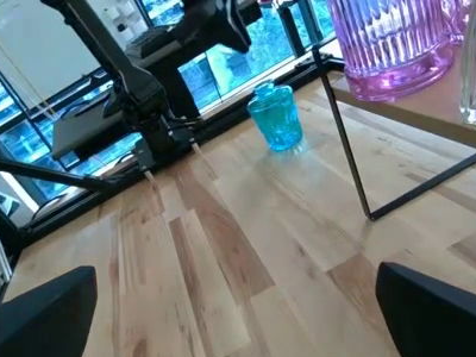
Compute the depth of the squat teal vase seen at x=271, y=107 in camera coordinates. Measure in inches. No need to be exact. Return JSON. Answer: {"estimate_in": 22}
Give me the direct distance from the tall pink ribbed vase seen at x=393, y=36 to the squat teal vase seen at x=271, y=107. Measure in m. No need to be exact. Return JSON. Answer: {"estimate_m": 0.34}
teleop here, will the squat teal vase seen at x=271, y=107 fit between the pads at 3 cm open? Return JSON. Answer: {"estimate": false}
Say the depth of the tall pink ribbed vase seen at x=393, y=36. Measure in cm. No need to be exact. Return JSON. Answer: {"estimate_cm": 23}
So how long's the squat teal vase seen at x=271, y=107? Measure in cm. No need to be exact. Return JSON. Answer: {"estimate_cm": 11}
